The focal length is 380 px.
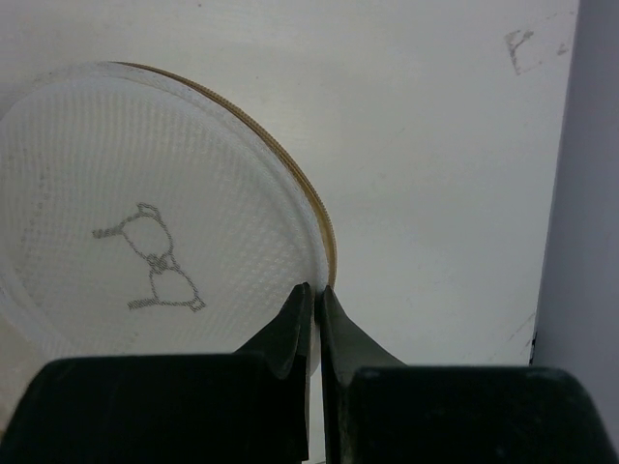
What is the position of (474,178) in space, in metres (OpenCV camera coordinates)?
(0.170, -0.065, 0.410)

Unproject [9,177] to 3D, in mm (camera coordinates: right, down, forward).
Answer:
(-119, -24, 145)

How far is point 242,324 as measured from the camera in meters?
0.164

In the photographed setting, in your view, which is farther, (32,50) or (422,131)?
(422,131)

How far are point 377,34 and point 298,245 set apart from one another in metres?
0.278

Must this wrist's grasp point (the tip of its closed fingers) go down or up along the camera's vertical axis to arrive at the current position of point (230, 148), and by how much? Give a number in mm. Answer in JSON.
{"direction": "up", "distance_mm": 48}

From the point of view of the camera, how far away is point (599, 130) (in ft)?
1.493

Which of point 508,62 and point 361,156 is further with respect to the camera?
point 508,62

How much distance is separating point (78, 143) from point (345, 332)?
11.6 centimetres

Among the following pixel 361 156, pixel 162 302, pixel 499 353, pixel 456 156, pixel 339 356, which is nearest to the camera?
pixel 339 356

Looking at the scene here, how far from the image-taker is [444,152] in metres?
0.389

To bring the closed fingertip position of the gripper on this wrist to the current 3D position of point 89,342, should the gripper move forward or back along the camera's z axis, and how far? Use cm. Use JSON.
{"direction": "forward", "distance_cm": 2.8}

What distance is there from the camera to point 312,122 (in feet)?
1.078

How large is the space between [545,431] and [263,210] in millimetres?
115

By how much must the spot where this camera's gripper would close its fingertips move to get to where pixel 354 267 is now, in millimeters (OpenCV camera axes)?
(37, 10, 220)

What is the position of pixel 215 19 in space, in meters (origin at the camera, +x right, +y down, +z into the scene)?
(-0.077, -0.165, 0.285)

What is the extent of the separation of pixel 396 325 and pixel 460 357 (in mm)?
111

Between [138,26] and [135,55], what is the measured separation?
2.0 centimetres

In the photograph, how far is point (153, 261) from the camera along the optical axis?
6.24 inches

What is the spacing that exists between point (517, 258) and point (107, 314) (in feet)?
1.457

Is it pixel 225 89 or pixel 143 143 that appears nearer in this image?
pixel 143 143

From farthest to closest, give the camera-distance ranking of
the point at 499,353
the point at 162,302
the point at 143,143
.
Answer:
the point at 499,353 > the point at 162,302 > the point at 143,143

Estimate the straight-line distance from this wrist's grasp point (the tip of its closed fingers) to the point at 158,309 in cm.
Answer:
7.4

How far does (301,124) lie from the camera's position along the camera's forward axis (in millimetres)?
325

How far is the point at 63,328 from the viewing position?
0.175m

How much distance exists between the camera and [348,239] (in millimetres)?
361

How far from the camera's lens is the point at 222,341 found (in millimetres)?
171
